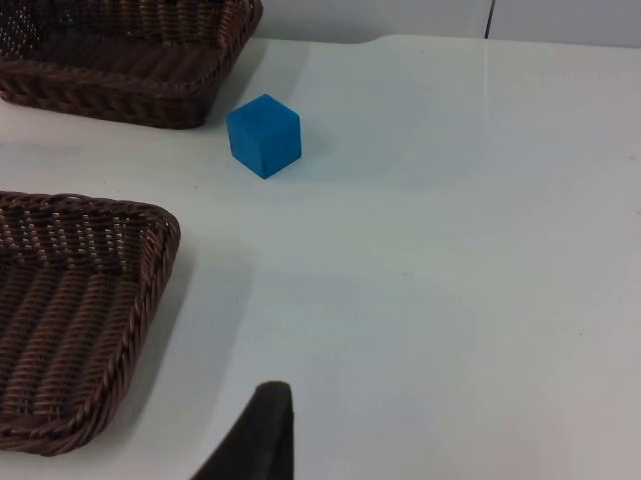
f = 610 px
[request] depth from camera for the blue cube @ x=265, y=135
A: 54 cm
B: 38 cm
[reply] A
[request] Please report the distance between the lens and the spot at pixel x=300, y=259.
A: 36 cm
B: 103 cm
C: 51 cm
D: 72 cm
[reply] C
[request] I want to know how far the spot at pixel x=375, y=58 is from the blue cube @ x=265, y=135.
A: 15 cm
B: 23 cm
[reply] B
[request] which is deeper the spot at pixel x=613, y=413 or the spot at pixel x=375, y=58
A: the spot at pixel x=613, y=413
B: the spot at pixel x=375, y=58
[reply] B
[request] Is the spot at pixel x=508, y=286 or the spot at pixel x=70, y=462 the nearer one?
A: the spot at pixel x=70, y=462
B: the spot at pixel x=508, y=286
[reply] A
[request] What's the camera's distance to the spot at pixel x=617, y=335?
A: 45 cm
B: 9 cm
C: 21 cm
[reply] A
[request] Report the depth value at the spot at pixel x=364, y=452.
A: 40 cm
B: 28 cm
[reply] A
